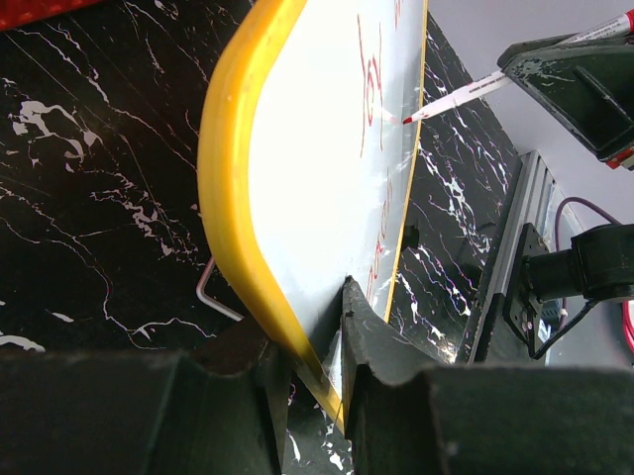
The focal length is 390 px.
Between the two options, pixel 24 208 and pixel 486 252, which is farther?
pixel 486 252

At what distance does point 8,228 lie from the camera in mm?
196

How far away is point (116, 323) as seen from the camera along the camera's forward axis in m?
0.215

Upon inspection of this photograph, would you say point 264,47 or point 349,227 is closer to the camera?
point 264,47

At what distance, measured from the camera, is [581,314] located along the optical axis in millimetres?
492

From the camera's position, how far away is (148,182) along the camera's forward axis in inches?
9.80

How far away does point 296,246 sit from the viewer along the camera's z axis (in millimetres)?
96

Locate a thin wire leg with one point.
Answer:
[219,306]

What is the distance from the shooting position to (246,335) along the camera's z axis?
96mm

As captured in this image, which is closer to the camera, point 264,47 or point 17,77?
point 264,47

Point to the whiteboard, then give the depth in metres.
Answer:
[317, 198], 0.108 metres

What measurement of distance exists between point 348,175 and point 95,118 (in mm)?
187

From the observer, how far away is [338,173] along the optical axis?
0.417 feet

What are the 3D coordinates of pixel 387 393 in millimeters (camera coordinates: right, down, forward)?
(8, 18, 46)

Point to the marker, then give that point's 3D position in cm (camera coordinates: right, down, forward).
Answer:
(461, 96), at (9.1, -9.2, 24.4)

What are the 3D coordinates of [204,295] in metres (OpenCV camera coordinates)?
(-0.074, 0.035, 0.251)

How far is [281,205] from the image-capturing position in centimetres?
8.5

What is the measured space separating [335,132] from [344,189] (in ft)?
0.079

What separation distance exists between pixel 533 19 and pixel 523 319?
46.8cm

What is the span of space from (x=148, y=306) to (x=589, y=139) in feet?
0.940
